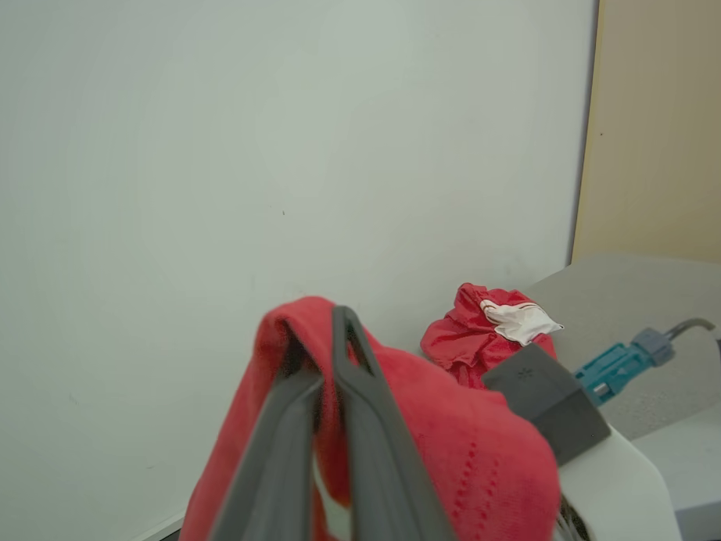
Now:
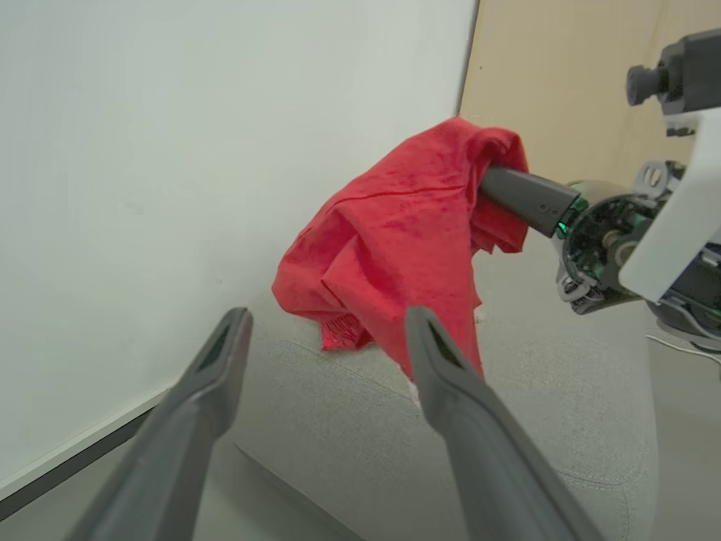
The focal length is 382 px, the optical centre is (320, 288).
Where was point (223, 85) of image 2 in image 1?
[360, 181]
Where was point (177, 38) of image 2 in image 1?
[326, 153]
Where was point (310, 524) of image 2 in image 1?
out of view
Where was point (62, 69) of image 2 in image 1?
[251, 191]
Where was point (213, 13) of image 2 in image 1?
[353, 128]
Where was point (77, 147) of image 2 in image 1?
[259, 243]
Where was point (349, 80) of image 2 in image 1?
[468, 154]
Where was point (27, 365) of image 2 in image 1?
[218, 406]
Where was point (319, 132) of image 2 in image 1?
[442, 203]
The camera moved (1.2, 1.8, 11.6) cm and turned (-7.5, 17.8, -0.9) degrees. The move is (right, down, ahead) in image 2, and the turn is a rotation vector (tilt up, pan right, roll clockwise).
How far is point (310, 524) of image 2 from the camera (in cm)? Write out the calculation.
Match in image 1: out of view, so can't triangulate
Estimated depth ~ 61.7 cm
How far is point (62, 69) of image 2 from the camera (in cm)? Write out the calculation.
Match in image 1: (251, 191)
Lens distortion: too large to triangulate
Estimated depth ~ 47.4 cm
